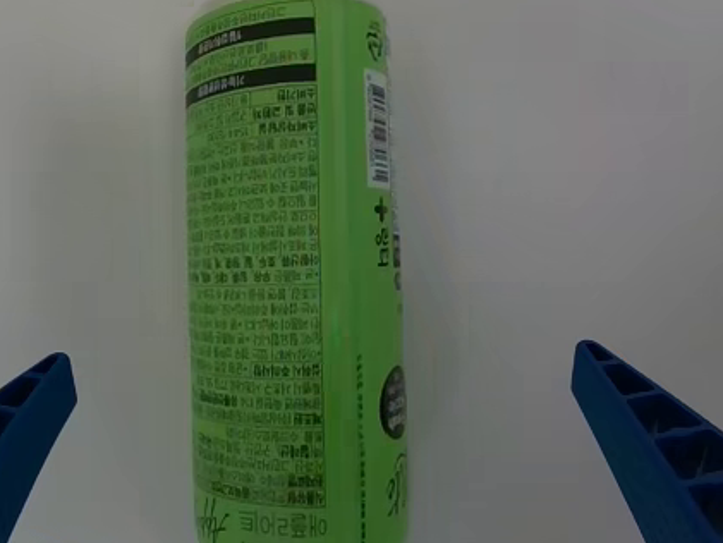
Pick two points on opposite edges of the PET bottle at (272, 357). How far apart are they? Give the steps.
True size ~ 5.9 cm
Edge pixels: (190, 360), (402, 353)
Size in the image = sqrt((402 - 190)**2 + (360 - 353)**2) = 212 px
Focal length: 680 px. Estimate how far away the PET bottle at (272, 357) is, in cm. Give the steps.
Depth = focal length * true size / size in the image = 680 * 5.9 / 212 = 18.9 cm
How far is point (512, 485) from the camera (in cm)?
22.2
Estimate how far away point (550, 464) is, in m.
0.22
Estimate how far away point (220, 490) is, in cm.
17.7
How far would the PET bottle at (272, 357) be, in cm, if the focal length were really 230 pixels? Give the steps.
Depth = focal length * true size / size in the image = 230 * 5.9 / 212 = 6.4 cm
